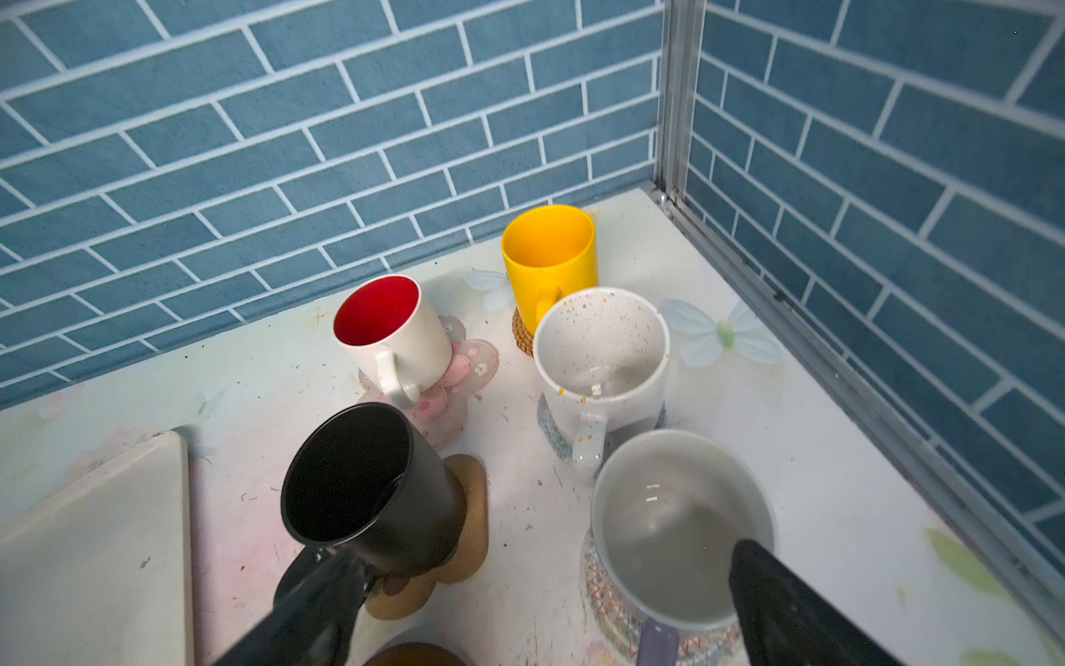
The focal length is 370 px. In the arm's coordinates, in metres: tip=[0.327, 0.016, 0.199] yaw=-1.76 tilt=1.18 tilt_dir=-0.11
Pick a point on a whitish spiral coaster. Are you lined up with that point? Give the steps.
Whitish spiral coaster: pixel (599, 593)
Spot straight below the gripper: (595, 638)
Error right in the image: about 0.005 m
Error up in the image: about 0.022 m
Image right, in the arm's axes = (cos(yaw), sin(yaw)) = (cos(-1.76), sin(-1.76)) = (-0.188, -0.982)
Image up, in the arm's axes = (-sin(yaw), cos(yaw)) = (0.982, -0.188)
Move = error right * image right + error up * image up = 0.005 * (-0.188, -0.982) + 0.022 * (0.982, -0.188) = (0.021, -0.009) m
Target = tip + move = (0.327, 0.016) + (0.021, -0.009) = (0.348, 0.007) m
Distance to move = sqrt(0.021^2 + (-0.009)^2) = 0.023 m
Lined up (within 0.02 m)? 0.023 >= 0.02, so no
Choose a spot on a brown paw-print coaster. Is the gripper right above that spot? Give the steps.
Brown paw-print coaster: pixel (472, 522)
Spot straight below the gripper: (595, 638)
Error right in the image: about -0.087 m
Error up in the image: about 0.068 m
Image right, in the arm's axes = (cos(yaw), sin(yaw)) = (cos(-1.76), sin(-1.76)) = (-0.188, -0.982)
Image up, in the arm's axes = (-sin(yaw), cos(yaw)) = (0.982, -0.188)
Move = error right * image right + error up * image up = -0.087 * (-0.188, -0.982) + 0.068 * (0.982, -0.188) = (0.083, 0.073) m
Target = tip + move = (0.327, 0.016) + (0.083, 0.073) = (0.410, 0.089) m
Distance to move = sqrt(0.083^2 + 0.073^2) = 0.111 m
Lined up (within 0.02 m)? 0.111 >= 0.02, so no
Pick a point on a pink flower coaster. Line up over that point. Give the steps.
Pink flower coaster: pixel (461, 369)
Spot straight below the gripper: (595, 638)
Error right in the image: about -0.116 m
Error up in the image: about 0.209 m
Image right, in the arm's axes = (cos(yaw), sin(yaw)) = (cos(-1.76), sin(-1.76)) = (-0.188, -0.982)
Image up, in the arm's axes = (-sin(yaw), cos(yaw)) = (0.982, -0.188)
Move = error right * image right + error up * image up = -0.116 * (-0.188, -0.982) + 0.209 * (0.982, -0.188) = (0.227, 0.075) m
Target = tip + move = (0.327, 0.016) + (0.227, 0.075) = (0.554, 0.091) m
Distance to move = sqrt(0.227^2 + 0.075^2) = 0.239 m
Already lined up (within 0.02 m)? 0.239 >= 0.02, so no
